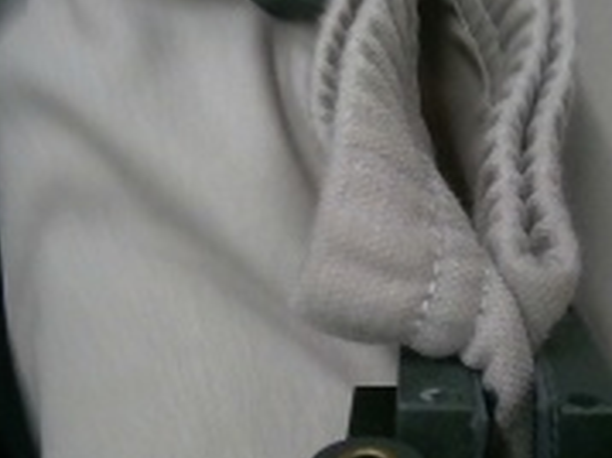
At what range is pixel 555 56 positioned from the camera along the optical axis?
109mm

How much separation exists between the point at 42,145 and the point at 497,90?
110mm

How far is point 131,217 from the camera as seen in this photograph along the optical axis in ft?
0.526

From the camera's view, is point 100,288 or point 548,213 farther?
point 100,288

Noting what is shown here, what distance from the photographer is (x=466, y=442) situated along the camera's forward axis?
0.247ft

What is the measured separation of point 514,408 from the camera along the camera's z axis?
0.082 m

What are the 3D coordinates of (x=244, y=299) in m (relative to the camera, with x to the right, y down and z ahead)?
(-0.011, 0.013, 0.140)

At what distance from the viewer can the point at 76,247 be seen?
162 millimetres

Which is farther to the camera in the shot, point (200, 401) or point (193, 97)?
point (193, 97)

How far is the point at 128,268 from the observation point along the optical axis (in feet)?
0.502

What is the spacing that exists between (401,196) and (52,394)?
0.087 metres

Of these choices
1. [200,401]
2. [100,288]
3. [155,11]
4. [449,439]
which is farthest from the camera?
[155,11]

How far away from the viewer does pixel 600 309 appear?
13.4 cm

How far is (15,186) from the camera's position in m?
0.181

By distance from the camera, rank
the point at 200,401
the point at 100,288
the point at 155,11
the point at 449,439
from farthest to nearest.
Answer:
the point at 155,11 > the point at 100,288 > the point at 200,401 > the point at 449,439

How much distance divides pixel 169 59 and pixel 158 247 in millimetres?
45

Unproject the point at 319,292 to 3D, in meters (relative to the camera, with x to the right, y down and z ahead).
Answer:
(0.002, 0.008, 0.091)

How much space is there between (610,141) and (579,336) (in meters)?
0.074

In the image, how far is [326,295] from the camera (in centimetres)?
9.1

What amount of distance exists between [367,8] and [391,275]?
0.042 metres

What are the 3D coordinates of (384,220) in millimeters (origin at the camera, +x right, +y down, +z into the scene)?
(10, -1, 89)

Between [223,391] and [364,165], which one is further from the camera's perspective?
[223,391]

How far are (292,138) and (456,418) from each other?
0.083 metres
